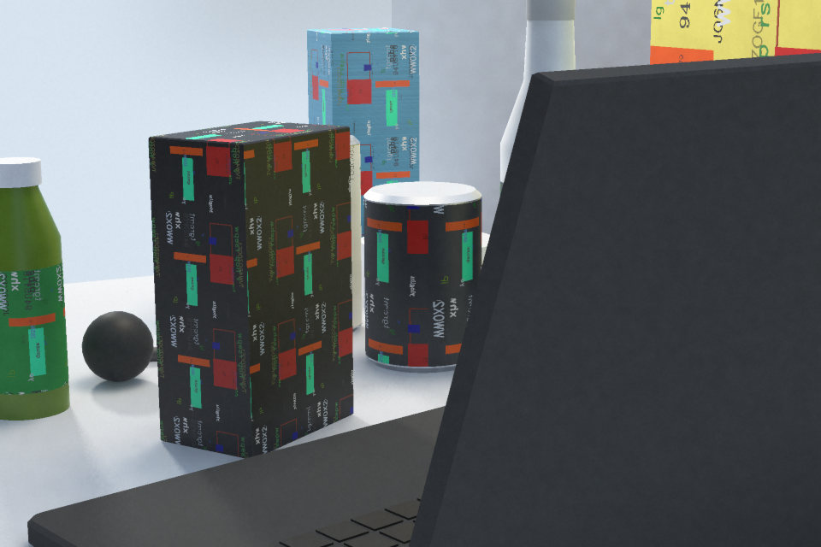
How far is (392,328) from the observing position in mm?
905

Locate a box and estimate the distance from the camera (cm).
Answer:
[252, 284], 73.3 cm

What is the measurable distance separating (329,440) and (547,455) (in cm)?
30.7

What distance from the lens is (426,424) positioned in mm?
767

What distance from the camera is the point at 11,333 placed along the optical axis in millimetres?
807

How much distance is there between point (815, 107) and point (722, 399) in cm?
10.8

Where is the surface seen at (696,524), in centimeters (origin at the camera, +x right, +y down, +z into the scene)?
(10.4, 9.1, 53.4)

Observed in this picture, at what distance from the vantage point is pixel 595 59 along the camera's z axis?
5610 mm

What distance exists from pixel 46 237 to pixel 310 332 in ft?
0.518

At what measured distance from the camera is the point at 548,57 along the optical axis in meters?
0.889

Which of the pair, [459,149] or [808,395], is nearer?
[808,395]

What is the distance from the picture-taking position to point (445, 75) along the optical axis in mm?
6352

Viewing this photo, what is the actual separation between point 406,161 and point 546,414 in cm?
72.9

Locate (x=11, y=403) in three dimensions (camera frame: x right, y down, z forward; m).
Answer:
(-0.221, 0.072, 0.815)

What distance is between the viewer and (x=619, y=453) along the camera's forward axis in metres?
0.474

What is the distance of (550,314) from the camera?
413mm

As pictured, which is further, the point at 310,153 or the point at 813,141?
the point at 310,153

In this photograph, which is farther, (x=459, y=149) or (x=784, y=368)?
(x=459, y=149)
